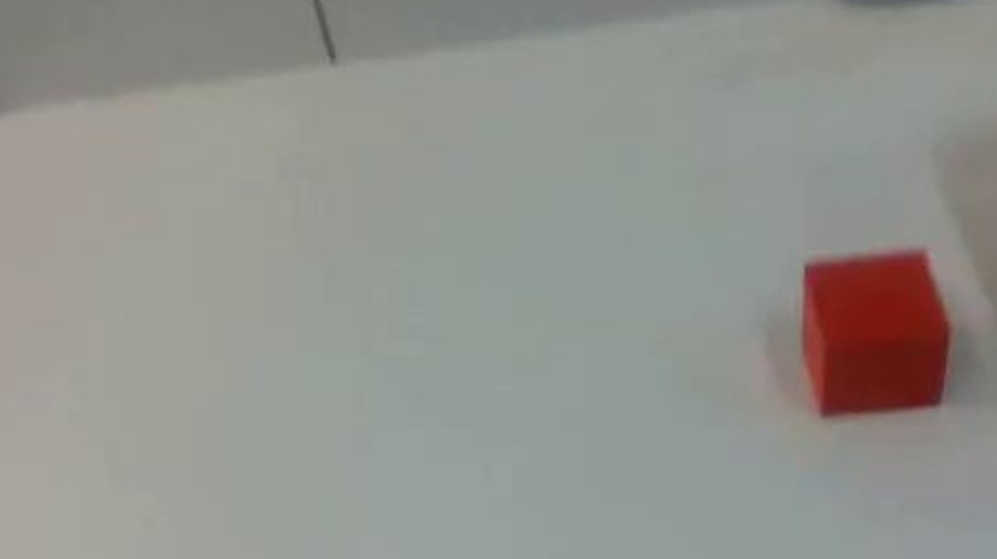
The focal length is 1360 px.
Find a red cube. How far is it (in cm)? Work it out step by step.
Position in the image: (875, 322)
Edges: (868, 256), (883, 409)
Size in the image = sqrt((883 - 868)^2 + (409 - 256)^2) = 154 px
Actual size ≈ 6.2 cm
Distance from the camera = focal length * actual size / size in the image = 1360 * 6.2 / 154 = 54.8 cm
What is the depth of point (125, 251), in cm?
69.7
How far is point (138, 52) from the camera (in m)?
0.777
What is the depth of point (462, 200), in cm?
69.8
